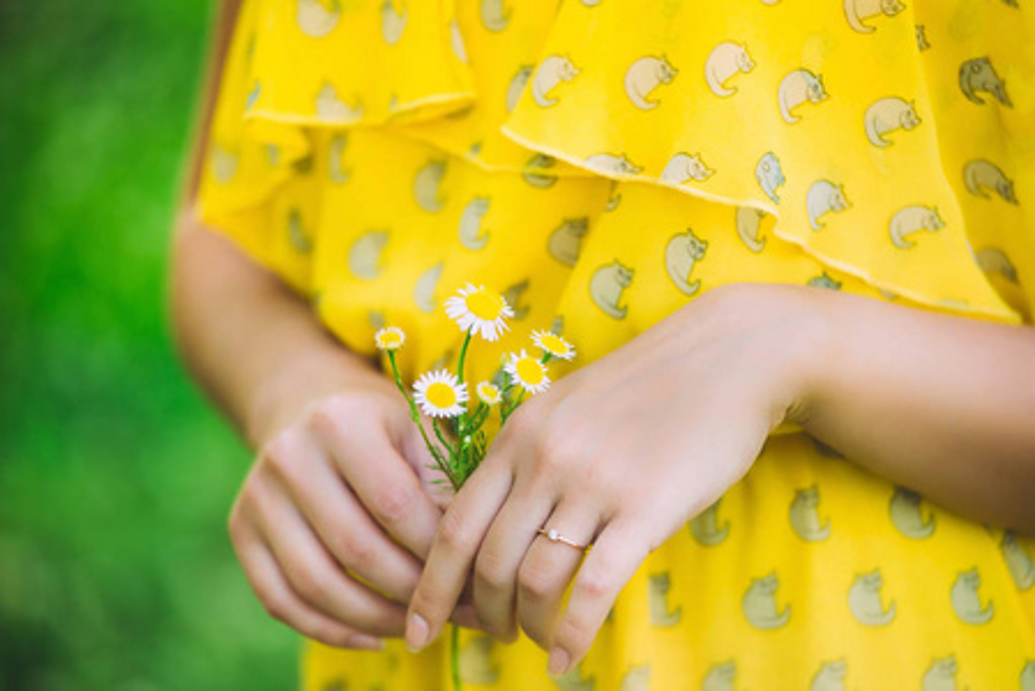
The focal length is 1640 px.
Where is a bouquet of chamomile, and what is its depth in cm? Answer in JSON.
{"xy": [455, 392], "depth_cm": 58.1}
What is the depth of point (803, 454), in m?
0.640
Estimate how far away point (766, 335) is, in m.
0.587
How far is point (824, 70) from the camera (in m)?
0.611
